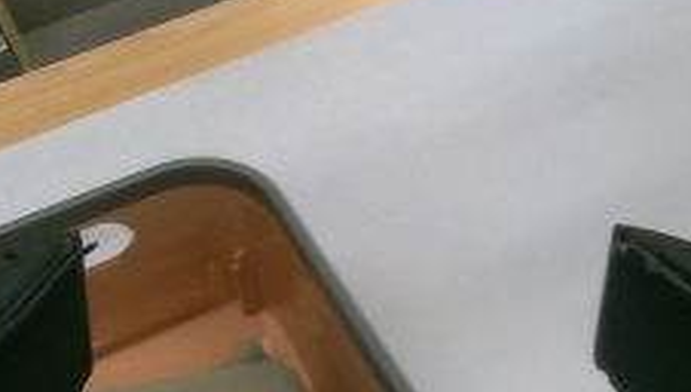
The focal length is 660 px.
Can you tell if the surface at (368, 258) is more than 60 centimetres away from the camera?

no

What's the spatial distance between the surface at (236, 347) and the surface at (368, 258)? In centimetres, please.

Roughly 8.2 centimetres.

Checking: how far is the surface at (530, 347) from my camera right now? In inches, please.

That's 11.4 inches.

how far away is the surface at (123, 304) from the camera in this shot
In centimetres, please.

The depth is 27.5 centimetres.

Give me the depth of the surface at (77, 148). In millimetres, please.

Looks like 377 millimetres.

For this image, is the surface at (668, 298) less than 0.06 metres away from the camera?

no

